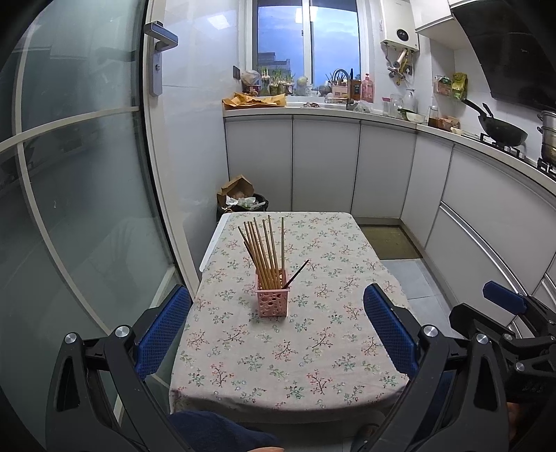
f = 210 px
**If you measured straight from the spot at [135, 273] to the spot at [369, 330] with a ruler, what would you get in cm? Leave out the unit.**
53.1

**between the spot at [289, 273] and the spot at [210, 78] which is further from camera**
spot at [210, 78]

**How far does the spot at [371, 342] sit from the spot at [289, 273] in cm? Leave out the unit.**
32.0

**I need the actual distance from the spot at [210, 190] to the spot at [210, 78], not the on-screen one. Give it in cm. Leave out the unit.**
58.4

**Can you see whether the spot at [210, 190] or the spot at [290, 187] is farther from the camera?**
spot at [290, 187]

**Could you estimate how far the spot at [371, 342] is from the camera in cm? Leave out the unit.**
41.5

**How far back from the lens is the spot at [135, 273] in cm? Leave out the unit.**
33.2

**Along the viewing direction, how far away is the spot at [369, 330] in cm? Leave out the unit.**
44.6

